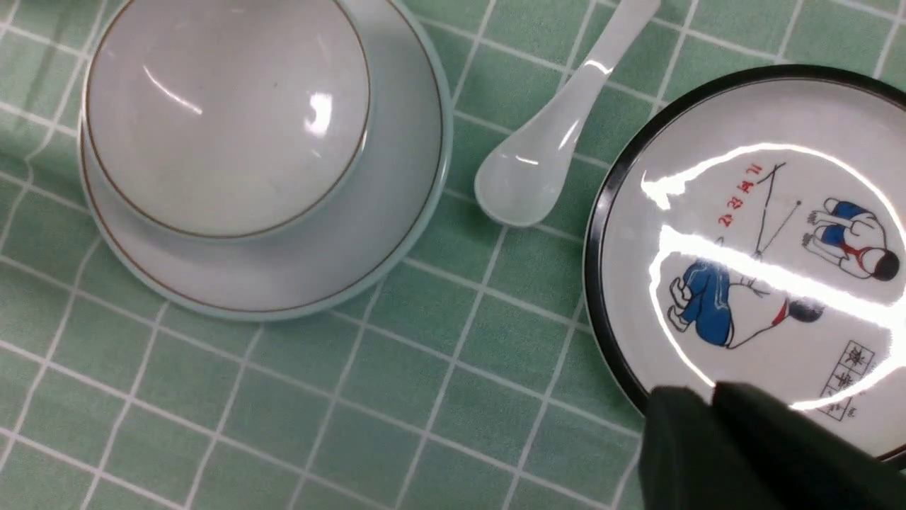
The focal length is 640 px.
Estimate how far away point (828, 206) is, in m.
0.311
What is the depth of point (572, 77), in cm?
31.5
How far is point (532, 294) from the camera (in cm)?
31.7
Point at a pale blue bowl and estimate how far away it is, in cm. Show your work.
Position in the image: (226, 112)
Endpoints: (85, 120), (372, 120)
Size in pixels = 372 - 85 = 287 px
Real size ≈ 12.8 cm
Depth = focal length · real size / size in pixels = 640 · 12.8 / 287 = 28.5 cm
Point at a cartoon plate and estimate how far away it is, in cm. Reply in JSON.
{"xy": [764, 234], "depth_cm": 31.1}
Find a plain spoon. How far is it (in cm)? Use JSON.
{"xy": [553, 142], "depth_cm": 31.2}
